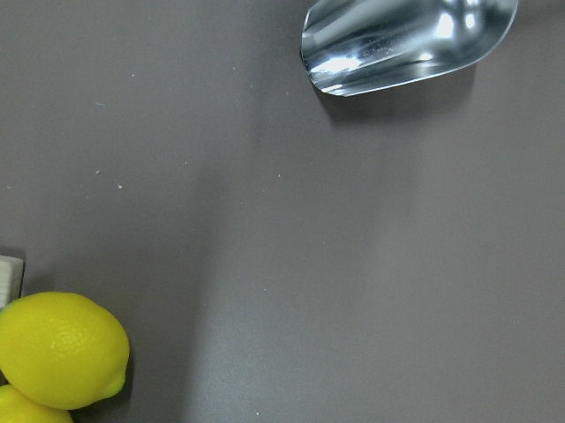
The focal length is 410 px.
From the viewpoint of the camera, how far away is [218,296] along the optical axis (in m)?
0.314

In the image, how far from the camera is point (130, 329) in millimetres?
310

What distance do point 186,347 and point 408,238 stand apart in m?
0.192

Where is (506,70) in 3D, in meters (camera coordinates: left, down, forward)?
(-0.179, -0.112, 0.327)

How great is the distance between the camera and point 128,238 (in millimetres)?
310

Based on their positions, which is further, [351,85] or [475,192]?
[475,192]

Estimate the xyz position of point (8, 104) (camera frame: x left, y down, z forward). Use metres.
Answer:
(0.205, -0.079, 0.303)

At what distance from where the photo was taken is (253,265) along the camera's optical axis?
1.036ft

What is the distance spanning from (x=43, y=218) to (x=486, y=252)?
1.131 ft

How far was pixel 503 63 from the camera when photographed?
0.327 m

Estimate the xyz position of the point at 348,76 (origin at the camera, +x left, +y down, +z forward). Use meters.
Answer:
(-0.048, -0.101, 0.306)

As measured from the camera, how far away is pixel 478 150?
0.326m

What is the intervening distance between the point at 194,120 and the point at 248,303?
147mm

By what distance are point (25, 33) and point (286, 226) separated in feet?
0.799

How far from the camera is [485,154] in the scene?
1.072ft

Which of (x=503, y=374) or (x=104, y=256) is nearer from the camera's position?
(x=104, y=256)

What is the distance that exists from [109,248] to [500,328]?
0.314 meters

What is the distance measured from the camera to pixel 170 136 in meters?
0.311

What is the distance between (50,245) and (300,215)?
7.46 inches

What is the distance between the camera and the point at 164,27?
0.310 m
